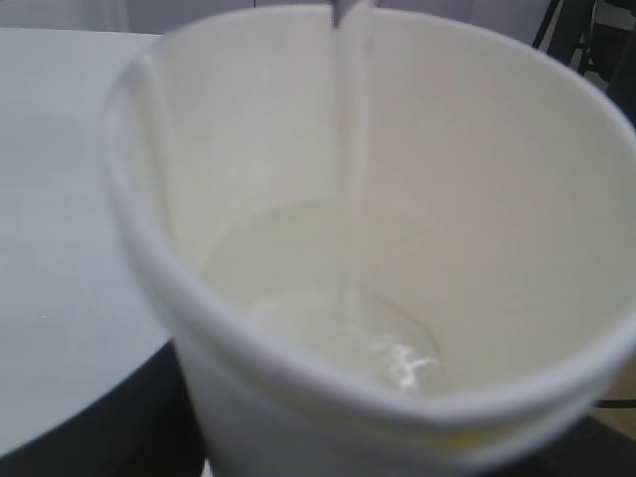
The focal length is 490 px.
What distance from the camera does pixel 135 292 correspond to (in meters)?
0.26

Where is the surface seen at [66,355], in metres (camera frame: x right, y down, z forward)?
(-0.119, 0.063, 0.233)

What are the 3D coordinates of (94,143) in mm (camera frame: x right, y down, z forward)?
(-170, -60, 374)

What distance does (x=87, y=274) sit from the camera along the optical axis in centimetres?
27.2

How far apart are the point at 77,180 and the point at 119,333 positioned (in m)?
0.14

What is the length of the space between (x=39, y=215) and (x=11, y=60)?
0.26 metres

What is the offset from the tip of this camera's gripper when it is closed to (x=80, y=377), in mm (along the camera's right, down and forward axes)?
(-110, 39, 104)

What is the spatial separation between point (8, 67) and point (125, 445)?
1.659 feet

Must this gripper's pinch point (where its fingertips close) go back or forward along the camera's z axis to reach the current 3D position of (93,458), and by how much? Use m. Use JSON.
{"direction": "back", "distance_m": 0.056}

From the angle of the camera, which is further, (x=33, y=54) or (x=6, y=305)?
(x=33, y=54)

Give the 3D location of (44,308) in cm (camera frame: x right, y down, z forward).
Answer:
(-14.0, 4.4, 25.3)

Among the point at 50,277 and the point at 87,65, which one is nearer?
the point at 50,277

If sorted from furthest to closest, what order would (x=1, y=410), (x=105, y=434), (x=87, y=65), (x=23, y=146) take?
(x=87, y=65) > (x=23, y=146) > (x=1, y=410) > (x=105, y=434)

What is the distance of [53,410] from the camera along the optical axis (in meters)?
0.21

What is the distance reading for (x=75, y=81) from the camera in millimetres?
447

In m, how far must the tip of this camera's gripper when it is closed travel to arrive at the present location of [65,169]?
0.30

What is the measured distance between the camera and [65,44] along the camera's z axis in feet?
1.67

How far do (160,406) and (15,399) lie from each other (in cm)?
17.8

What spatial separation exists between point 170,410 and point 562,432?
59 millimetres

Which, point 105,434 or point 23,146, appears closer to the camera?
point 105,434

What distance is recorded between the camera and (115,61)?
48.7 centimetres

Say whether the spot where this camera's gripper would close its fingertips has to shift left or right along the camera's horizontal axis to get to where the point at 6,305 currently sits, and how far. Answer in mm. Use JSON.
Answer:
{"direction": "left", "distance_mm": 162}

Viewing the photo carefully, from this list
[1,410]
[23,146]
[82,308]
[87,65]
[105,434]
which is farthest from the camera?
[87,65]

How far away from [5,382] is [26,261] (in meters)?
0.08

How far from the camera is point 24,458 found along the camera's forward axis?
0.211 ft

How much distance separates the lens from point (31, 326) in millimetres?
244

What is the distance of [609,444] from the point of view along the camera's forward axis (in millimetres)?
67
